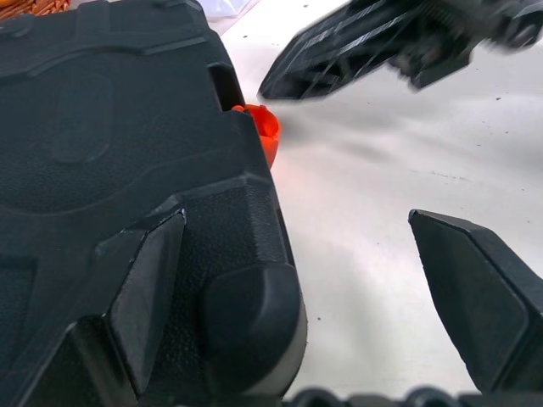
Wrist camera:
Next, the distance between the spot at <511, 166> and the spot at <146, 22>.
(a) 208mm
(b) 128mm
Answer: (a) 208mm
Which one is farther, camera-wise: the spot at <336, 130> or the spot at <206, 136>?
(a) the spot at <336, 130>
(b) the spot at <206, 136>
Answer: (a) the spot at <336, 130>
Compute the depth of the spot at <146, 22> in camera coordinates.
(a) 362mm
(b) 173mm
(c) 83mm
(d) 759mm
Answer: (b) 173mm
does the spot at <52, 329> sit closer to the lens than the spot at <511, 166> does
(a) Yes
(b) No
Answer: (a) Yes
What's the range from the camera to the spot at <43, 25>?
(a) 525mm
(b) 181mm
(c) 309mm
Answer: (b) 181mm
Camera distance of the spot at <377, 350>?
(a) 212mm
(b) 126mm
Answer: (b) 126mm
